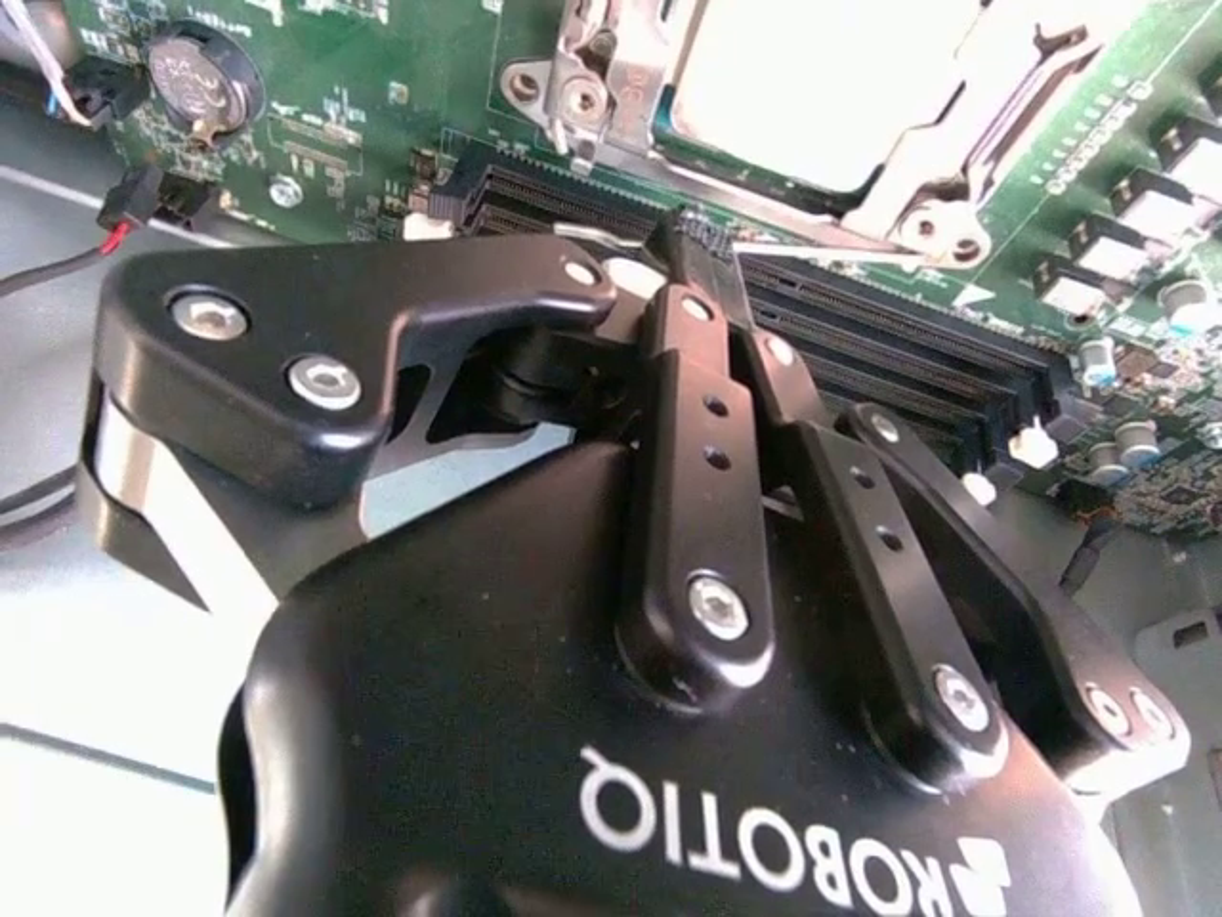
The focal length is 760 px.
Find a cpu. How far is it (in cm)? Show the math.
Position in the image: (802, 79)
Endpoints: (674, 96), (948, 96)
Apparent size = 948 - 674 = 274 px
True size ≈ 4.5 cm
Depth = focal length · true size / apparent size = 760 · 4.5 / 274 = 12.5 cm
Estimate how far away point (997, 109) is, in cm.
12.6
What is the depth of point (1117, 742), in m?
0.075
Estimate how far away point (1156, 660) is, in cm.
18.2
